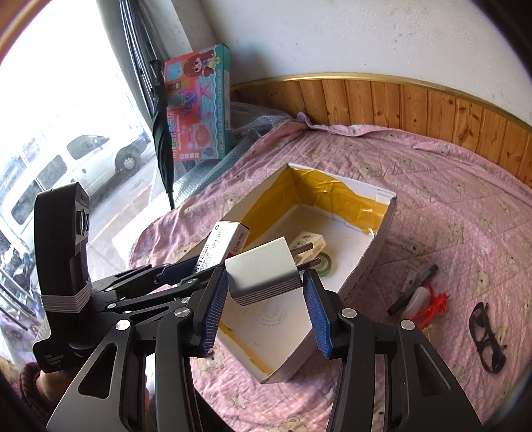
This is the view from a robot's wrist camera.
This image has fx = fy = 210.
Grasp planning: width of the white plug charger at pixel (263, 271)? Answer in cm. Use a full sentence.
The white plug charger at pixel (263, 271) is roughly 4.1 centimetres across.
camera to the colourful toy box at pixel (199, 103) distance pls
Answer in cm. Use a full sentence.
The estimated depth of the colourful toy box at pixel (199, 103) from the camera is 68.7 centimetres.
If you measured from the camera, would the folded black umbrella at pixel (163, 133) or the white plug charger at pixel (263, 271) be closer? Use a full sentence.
Comparing the folded black umbrella at pixel (163, 133) and the white plug charger at pixel (263, 271), the smaller distance from the camera belongs to the white plug charger.
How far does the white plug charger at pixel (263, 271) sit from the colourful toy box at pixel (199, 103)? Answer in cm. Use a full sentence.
The colourful toy box at pixel (199, 103) and the white plug charger at pixel (263, 271) sit about 79.2 centimetres from each other.
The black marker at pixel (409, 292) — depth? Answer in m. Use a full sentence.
Along the camera's viewing axis, the black marker at pixel (409, 292) is 0.246 metres out.
